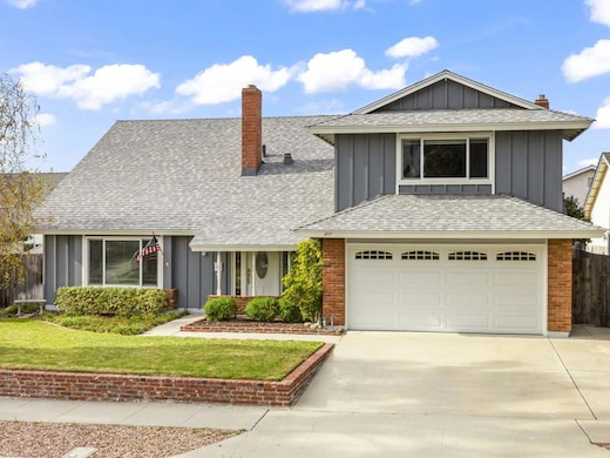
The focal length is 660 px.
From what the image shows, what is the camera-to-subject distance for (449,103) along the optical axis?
18188mm

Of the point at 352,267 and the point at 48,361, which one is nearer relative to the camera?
the point at 48,361

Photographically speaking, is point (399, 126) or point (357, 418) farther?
point (399, 126)

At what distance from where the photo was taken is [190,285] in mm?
19934

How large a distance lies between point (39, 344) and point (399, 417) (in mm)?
8594

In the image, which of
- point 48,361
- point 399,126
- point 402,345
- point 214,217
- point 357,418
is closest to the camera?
point 357,418

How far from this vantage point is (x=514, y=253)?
15916 millimetres

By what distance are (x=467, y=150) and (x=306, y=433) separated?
10.9m

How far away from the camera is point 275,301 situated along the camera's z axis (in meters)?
17.4

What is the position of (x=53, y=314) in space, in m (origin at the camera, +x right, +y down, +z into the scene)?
(-7.50, 2.54, 19.80)

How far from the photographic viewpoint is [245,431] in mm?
8397

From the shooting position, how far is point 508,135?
17.0 metres

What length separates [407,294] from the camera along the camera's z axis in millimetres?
16245

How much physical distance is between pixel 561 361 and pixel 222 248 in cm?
941

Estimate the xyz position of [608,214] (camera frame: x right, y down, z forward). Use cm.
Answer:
(1239, -60, 2681)

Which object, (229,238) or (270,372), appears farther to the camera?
(229,238)

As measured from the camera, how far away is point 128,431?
846cm

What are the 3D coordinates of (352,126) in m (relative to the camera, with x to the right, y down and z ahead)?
(1.24, -2.68, 17.26)

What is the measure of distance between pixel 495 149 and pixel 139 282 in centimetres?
1104

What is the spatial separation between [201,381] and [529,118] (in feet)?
37.0

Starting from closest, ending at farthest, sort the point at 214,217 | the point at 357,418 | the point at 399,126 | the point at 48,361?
1. the point at 357,418
2. the point at 48,361
3. the point at 399,126
4. the point at 214,217

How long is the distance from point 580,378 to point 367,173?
8.27 m

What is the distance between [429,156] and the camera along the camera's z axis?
17.5m
